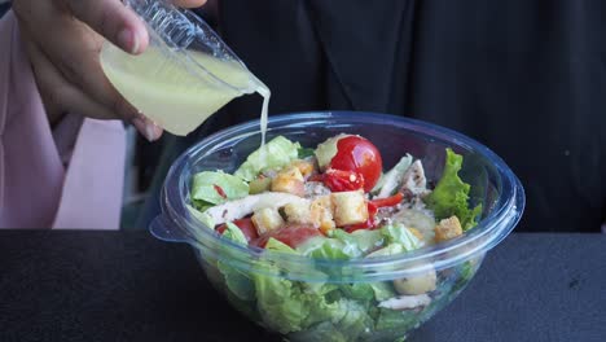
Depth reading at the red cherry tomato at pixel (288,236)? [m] 0.607 meters
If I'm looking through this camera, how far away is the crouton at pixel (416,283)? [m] 0.585 meters
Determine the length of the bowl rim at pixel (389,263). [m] 0.175 meters
